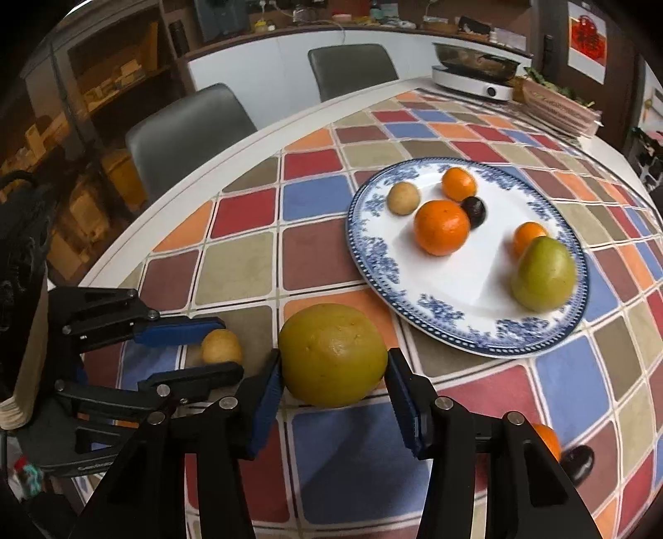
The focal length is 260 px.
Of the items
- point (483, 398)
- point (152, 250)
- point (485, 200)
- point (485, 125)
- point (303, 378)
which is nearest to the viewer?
point (303, 378)

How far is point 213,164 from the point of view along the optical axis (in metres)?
0.331

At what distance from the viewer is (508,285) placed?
0.505 feet

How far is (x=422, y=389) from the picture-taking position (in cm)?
8.4

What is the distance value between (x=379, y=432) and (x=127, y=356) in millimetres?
206

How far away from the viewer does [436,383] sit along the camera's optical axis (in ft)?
0.424

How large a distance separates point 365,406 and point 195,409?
0.107 m

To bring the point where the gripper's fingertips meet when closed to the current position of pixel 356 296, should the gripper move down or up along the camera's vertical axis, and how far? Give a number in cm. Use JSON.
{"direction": "up", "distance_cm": 2.9}

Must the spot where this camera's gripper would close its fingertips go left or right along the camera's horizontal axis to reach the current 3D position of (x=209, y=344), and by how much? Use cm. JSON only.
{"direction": "left", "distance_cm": 7.3}

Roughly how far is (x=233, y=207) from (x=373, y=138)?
0.209 metres

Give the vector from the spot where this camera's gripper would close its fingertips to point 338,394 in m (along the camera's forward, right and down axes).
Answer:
(-0.034, 0.000, 0.007)

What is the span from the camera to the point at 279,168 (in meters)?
0.284

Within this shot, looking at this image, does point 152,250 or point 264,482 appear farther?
point 152,250

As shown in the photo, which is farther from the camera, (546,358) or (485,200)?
(485,200)

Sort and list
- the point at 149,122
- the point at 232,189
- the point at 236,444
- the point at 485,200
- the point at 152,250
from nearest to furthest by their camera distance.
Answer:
the point at 236,444 → the point at 485,200 → the point at 152,250 → the point at 232,189 → the point at 149,122

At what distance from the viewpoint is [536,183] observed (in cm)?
22.9

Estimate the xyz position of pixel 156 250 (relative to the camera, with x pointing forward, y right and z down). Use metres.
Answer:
(0.229, -0.196, -0.039)

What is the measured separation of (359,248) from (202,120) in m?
0.722

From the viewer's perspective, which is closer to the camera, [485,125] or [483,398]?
[483,398]

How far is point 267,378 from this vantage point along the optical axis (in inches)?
3.52

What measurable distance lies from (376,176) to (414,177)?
0.129 ft

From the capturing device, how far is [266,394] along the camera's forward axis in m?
0.083

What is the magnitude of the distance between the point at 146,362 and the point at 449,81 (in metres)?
0.806

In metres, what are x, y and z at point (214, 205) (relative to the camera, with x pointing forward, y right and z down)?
(0.256, -0.136, -0.090)

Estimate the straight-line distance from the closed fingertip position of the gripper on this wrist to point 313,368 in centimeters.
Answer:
3.7

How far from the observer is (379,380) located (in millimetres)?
104

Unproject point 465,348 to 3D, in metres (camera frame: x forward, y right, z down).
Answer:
(0.124, 0.071, 0.034)
